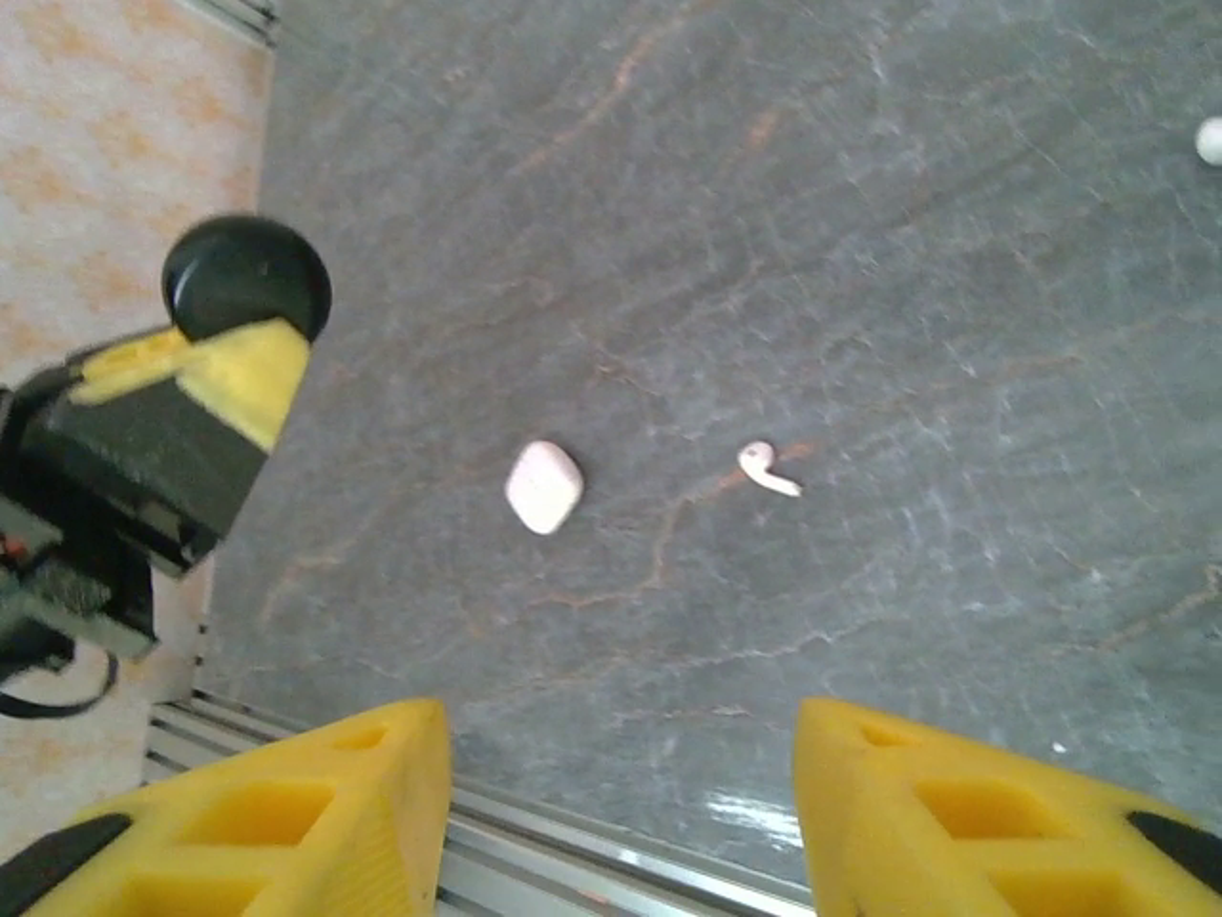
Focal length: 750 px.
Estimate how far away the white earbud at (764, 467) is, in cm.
35.5
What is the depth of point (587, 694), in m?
0.402
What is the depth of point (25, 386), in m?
0.229
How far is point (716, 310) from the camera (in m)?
0.383
